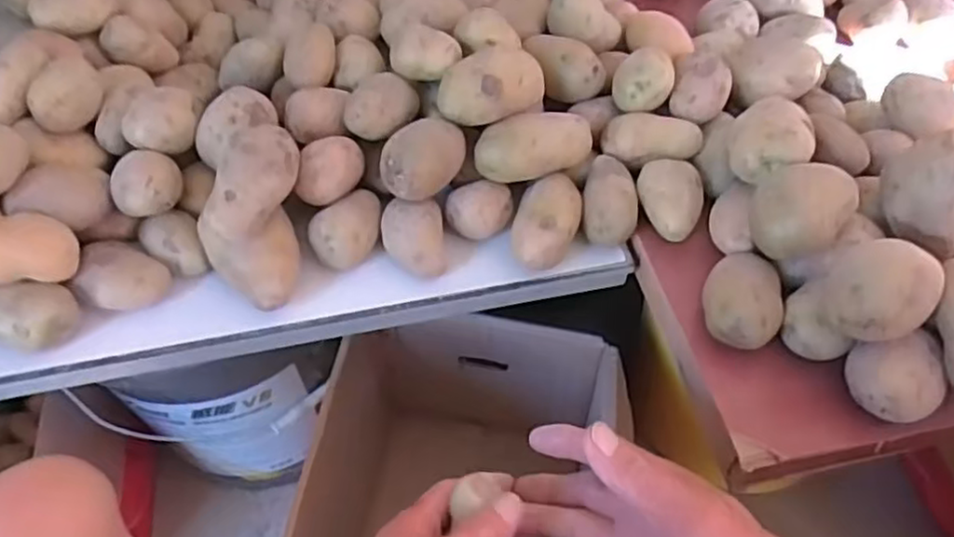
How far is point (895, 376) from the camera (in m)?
0.434
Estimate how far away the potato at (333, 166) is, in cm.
55.8
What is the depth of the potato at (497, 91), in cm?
55.9
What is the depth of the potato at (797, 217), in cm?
48.8
